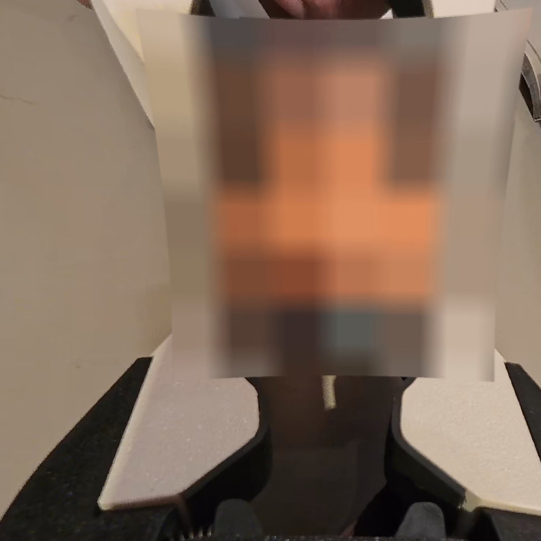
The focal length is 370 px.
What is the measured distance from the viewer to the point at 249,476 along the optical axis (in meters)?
0.069

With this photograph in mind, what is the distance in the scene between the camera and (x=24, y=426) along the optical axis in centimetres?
14.0

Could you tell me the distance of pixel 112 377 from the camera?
0.145 meters

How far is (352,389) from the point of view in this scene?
137 millimetres

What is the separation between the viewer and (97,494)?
64 millimetres

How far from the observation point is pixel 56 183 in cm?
17.7

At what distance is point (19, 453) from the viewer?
0.447 feet

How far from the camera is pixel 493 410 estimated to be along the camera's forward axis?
0.069m

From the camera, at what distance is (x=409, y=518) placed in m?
0.052
